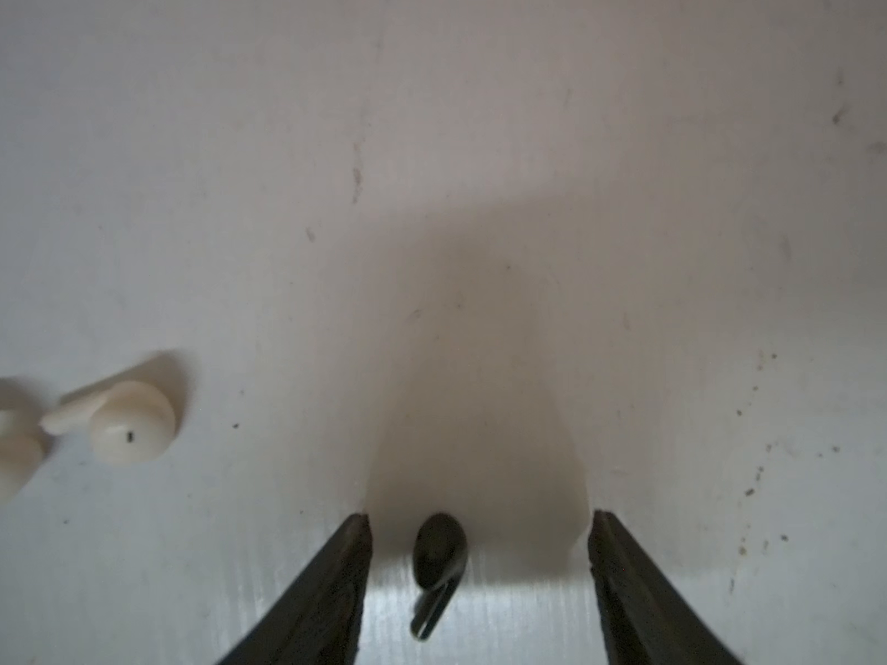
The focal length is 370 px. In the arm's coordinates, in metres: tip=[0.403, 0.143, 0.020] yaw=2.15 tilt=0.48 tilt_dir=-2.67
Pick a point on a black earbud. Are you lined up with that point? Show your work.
Black earbud: at (438, 553)
Spot straight below the gripper: (476, 518)
Error right in the image ~ -0.010 m
Error up in the image ~ -0.006 m
Image right, in the arm's axes = (cos(yaw), sin(yaw)) = (cos(2.15), sin(2.15)) = (-0.547, 0.837)
Image up, in the arm's axes = (-sin(yaw), cos(yaw)) = (-0.837, -0.547)
Move = error right * image right + error up * image up = -0.010 * (-0.547, 0.837) + (-0.006) * (-0.837, -0.547) = (0.010, -0.005) m
New position = tip + move = (0.403, 0.143) + (0.010, -0.005) = (0.413, 0.138) m
Length of the move = sqrt(0.010**2 + (-0.005)**2) = 0.011 m
Lined up (within 0.02 m)? 0.011 < 0.02, so yes
